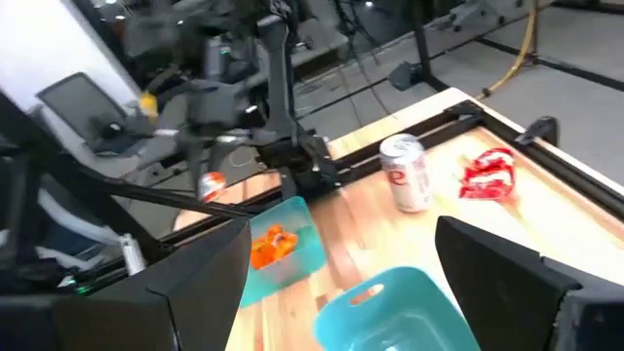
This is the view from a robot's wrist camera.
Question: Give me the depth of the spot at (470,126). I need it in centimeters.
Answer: 63.2 cm.

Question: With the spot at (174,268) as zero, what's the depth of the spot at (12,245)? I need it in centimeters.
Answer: 54.8 cm.

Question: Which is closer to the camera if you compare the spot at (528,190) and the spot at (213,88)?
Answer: The spot at (213,88).

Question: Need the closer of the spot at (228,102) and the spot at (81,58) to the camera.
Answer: The spot at (228,102).

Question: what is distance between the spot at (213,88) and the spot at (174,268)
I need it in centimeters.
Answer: 35.1 cm.

